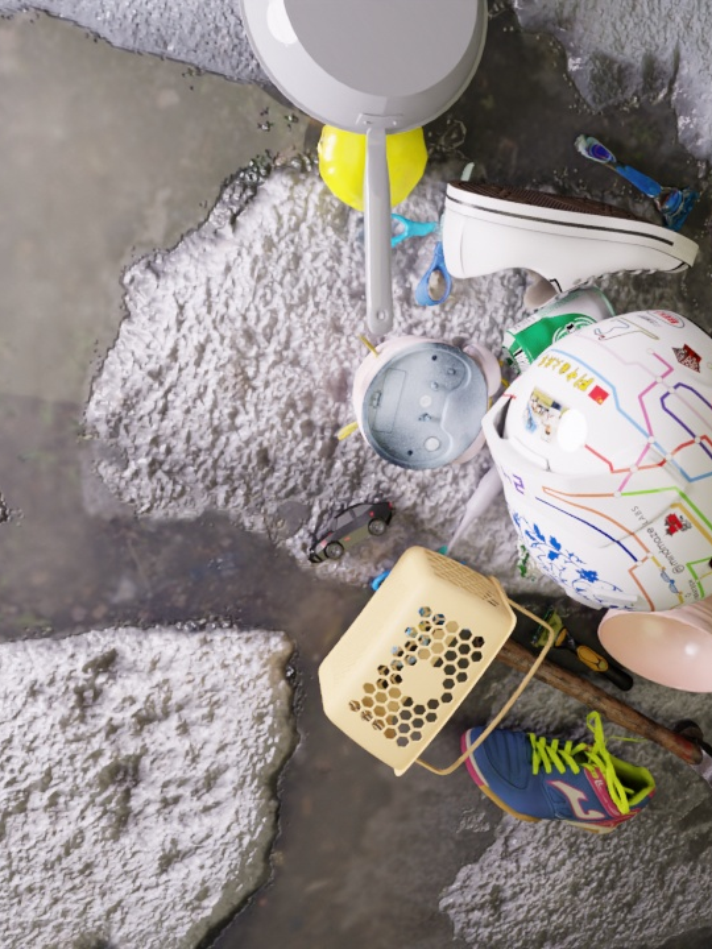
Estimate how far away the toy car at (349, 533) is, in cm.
110.3
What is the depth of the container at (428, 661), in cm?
113.0
